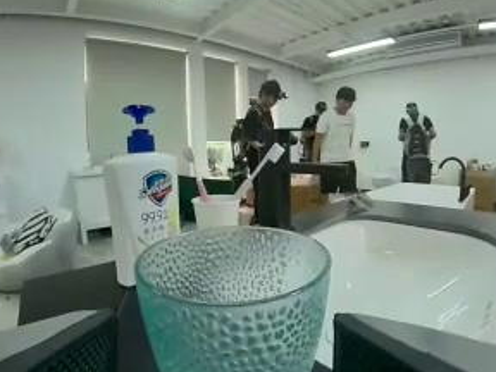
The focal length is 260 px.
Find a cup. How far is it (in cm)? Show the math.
Pixel: (223, 210)
Endpoints: (195, 212), (238, 212)
Span in the image = 238 - 195 = 43 px
Real span ≈ 5.7 cm
Depth = focal length × real span / span in the image = 260 × 5.7 / 43 = 34.5 cm
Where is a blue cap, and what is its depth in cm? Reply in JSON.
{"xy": [142, 143], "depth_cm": 26.6}
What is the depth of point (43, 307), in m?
0.220
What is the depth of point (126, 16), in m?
2.838
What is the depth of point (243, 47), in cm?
401.7
